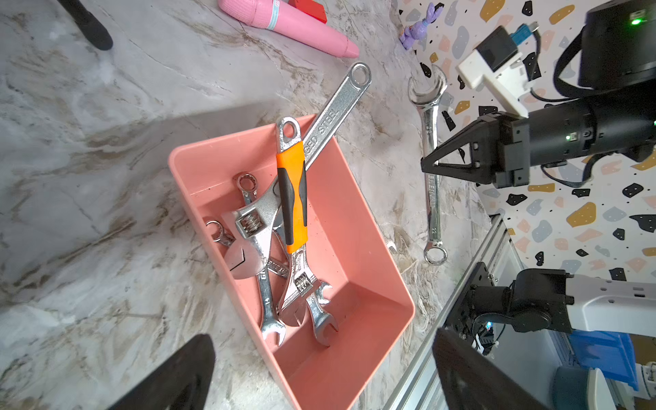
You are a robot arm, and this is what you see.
Question for the scene: gripper goes 13 inches ahead in its facing direction — is the salmon-pink storage box at (355, 318) still beyond it?
a. Yes b. No

b

how far r the fingers from the orange-handled adjustable wrench at (291, 199)
a. 5.4 inches b. 11.8 inches

a

how much left or right till im lined up with the salmon-pink storage box at (355, 318)
a. left by 1.5 inches b. right by 1.5 inches

b

